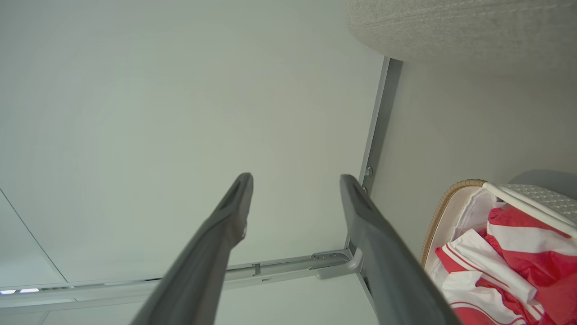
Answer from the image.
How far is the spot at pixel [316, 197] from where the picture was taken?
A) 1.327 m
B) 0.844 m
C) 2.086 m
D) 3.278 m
B) 0.844 m

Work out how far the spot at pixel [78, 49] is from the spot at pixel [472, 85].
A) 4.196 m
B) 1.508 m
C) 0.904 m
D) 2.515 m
C) 0.904 m

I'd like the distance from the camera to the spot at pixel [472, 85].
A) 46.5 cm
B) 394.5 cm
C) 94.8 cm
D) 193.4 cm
A) 46.5 cm

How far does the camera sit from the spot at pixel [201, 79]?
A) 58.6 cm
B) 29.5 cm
A) 58.6 cm

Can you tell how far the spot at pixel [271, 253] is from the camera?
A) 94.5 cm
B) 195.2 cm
A) 94.5 cm

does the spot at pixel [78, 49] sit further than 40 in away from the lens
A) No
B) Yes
A) No

